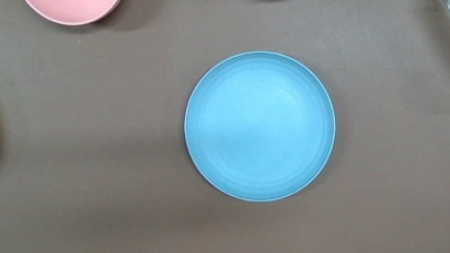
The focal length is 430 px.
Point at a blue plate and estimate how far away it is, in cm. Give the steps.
Pixel: (258, 115)
Endpoints: (185, 126), (334, 126)
Span in the image = 334 − 185 = 149 px
Physical span ≈ 20.1 cm
Depth = focal length × physical span / span in the image = 430 × 20.1 / 149 = 58.0 cm
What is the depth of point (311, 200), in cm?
60.1
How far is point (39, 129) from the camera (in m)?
0.581
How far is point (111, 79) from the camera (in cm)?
56.9
